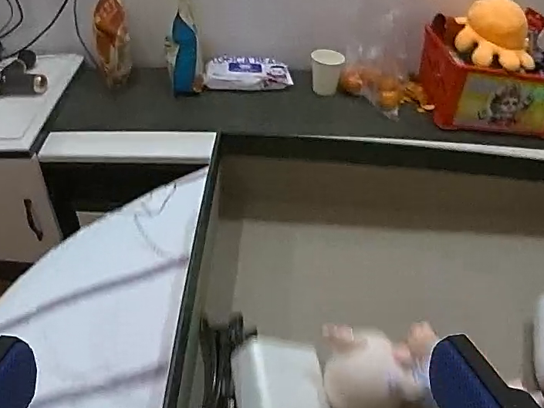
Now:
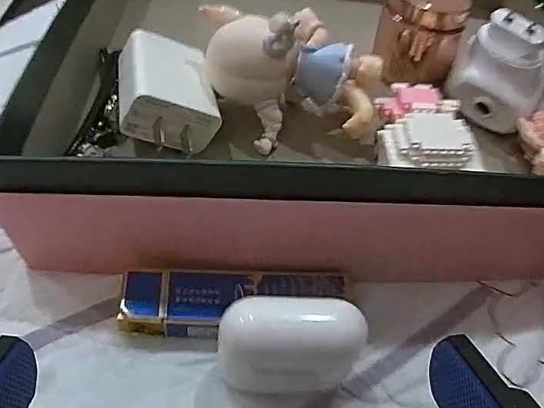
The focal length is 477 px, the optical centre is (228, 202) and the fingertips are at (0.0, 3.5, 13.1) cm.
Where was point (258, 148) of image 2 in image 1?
out of view
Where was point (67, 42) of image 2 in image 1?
[185, 339]
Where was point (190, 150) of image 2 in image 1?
out of view
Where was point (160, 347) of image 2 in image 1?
out of view
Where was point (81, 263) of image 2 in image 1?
out of view
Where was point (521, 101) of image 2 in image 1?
out of view
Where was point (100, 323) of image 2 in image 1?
out of view
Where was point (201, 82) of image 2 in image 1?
[318, 400]
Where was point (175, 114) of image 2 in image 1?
out of view
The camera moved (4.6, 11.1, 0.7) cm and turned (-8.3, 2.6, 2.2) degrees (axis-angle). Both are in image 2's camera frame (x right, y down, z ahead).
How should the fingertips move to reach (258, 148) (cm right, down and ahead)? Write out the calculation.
In image 1: out of view, so can't triangulate
Depth by eye ≈ 20.7 cm
Right of the camera = (x − centre x) × depth ÷ focal length = (258 − 228) × 20.7 ÷ 477 = 1.3 cm
Down from the camera = (y − centre y) × depth ÷ focal length = (148 − 202) × 20.7 ÷ 477 = -2.3 cm
From the fingertips = (right, down, depth) − fingertips = (1.3, -2.3, 20.7) − (0.0, 3.5, 13.1) = (1.3, -5.8, 7.6) cm
Between the fingers? no
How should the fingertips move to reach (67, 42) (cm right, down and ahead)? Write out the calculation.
In image 1: (185, 339)
Lens distortion: too large to triangulate
Depth by eye ≈ 19.9 cm
Right of the camera ≈ -7.3 cm
Down from the camera ≈ -7.3 cm
From the fingertips = (right, down, depth) − fingertips = (-7.3, -7.3, 19.9) − (0.0, 3.5, 13.1) = (-7.3, -10.8, 6.8) cm
Between the fingers? no
